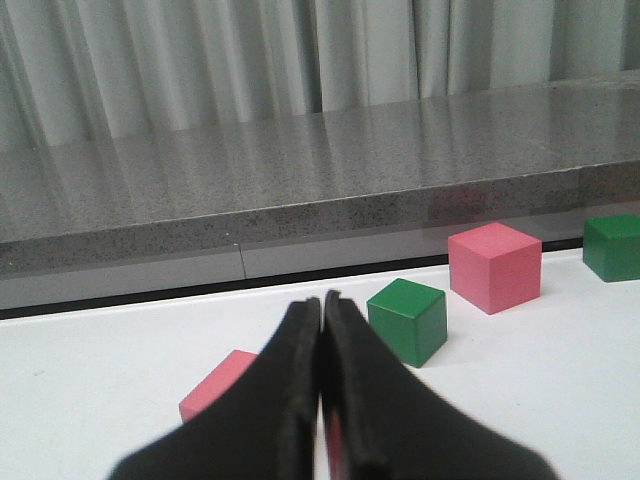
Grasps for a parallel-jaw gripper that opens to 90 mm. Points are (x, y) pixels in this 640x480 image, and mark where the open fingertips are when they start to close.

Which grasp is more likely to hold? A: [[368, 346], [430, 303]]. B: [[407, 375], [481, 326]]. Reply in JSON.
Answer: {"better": "A", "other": "slips"}

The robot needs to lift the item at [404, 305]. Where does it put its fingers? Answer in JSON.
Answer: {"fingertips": [[354, 325], [439, 354]]}

